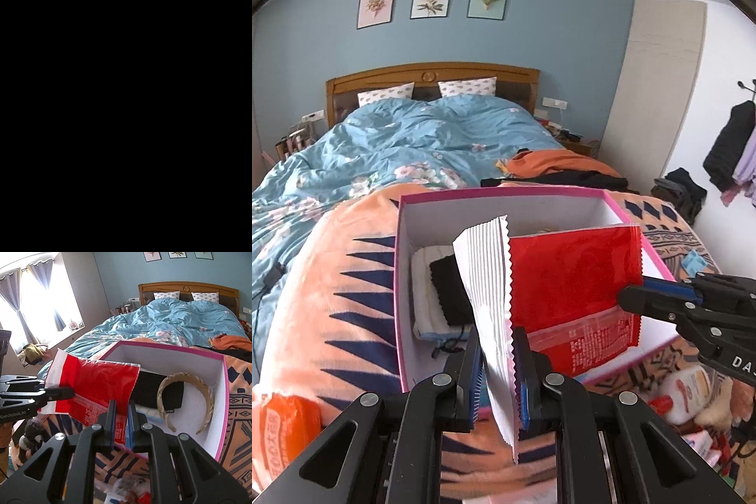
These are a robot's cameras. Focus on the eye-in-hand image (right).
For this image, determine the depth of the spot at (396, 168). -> 67 centimetres
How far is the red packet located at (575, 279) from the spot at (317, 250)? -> 39 centimetres
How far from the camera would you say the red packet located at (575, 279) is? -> 14 centimetres
